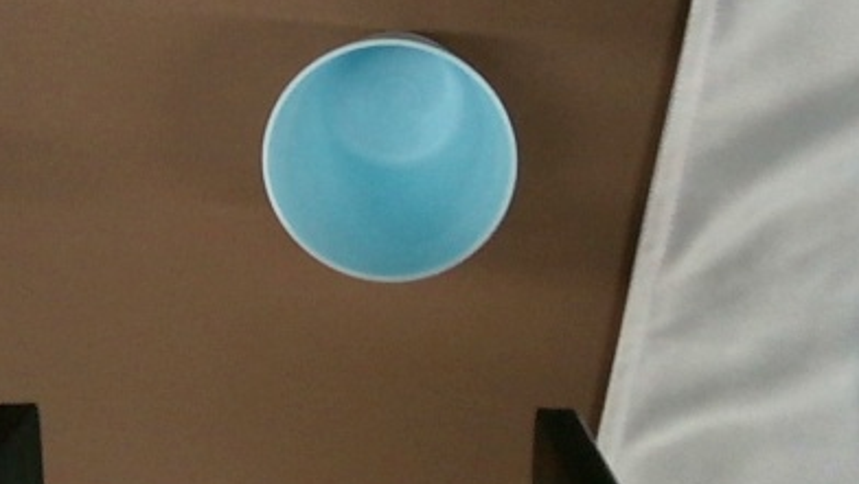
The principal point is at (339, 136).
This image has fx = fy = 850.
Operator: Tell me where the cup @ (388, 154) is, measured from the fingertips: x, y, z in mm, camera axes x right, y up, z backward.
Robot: (30, 55, -173)
